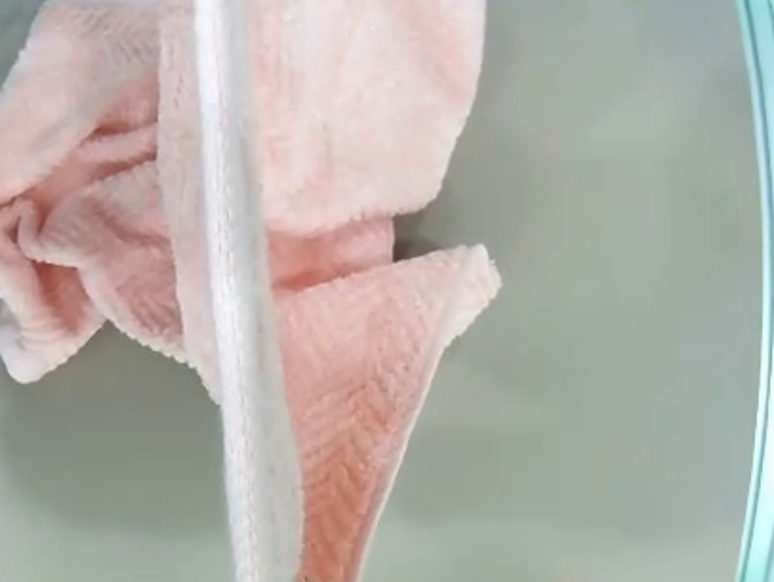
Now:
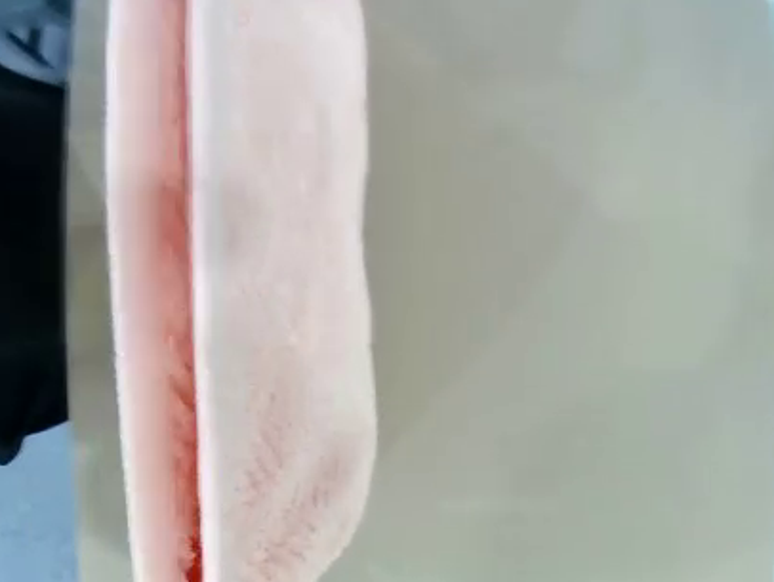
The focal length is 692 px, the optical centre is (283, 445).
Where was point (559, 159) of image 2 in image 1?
[499, 97]
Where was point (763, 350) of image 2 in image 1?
[724, 300]
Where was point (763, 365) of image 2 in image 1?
[724, 317]
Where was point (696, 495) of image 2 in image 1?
[656, 457]
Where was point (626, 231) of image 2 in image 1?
[573, 174]
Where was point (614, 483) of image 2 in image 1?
[568, 447]
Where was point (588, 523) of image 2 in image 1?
[540, 492]
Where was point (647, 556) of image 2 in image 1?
[605, 524]
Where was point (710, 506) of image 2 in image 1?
[671, 469]
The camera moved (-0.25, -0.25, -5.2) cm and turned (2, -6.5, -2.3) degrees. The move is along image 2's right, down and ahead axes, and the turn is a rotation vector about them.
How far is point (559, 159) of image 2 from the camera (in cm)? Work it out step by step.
In image 1: (499, 97)
Lens distortion: too large to triangulate
Depth by eye ≈ 44.6 cm
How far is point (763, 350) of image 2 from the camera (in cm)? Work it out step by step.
In image 1: (724, 300)
Lens distortion: too large to triangulate
Depth by eye ≈ 42.2 cm
